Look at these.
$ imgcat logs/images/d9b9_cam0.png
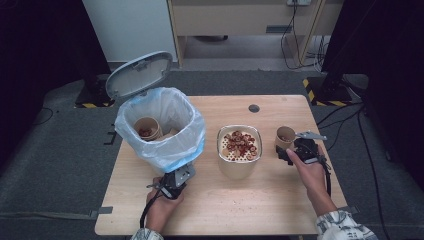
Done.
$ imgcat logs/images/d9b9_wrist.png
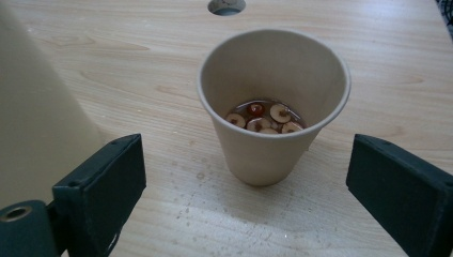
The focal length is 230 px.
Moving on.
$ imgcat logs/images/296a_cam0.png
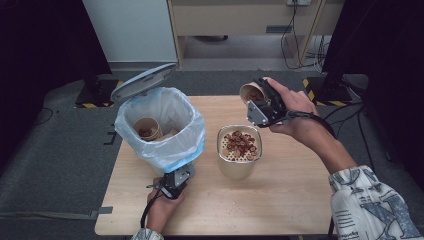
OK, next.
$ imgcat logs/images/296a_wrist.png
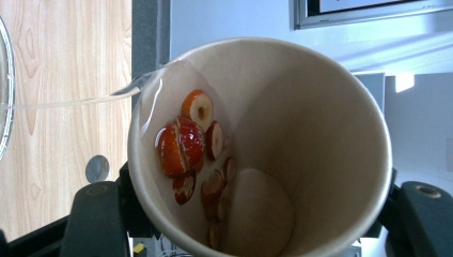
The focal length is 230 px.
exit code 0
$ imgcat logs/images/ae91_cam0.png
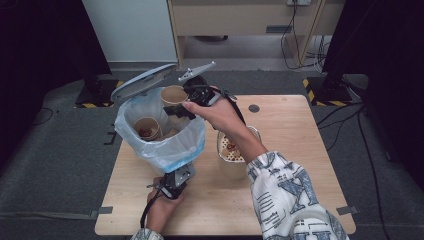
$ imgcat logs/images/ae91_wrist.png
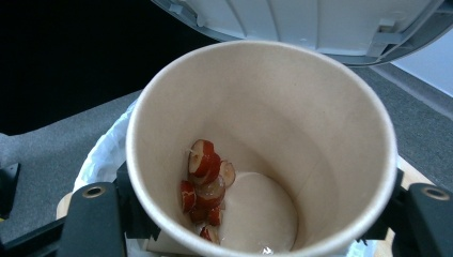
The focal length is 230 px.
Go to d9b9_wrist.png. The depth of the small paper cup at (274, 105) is 16.9 cm.
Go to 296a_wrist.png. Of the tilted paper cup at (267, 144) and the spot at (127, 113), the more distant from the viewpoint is the spot at (127, 113).
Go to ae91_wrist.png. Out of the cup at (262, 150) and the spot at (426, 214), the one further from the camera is the cup at (262, 150).
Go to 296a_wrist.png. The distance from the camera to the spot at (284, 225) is 13.8 cm.
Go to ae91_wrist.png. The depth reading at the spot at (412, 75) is 134.5 cm.
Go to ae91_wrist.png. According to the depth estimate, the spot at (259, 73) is 11.0 cm from the camera.
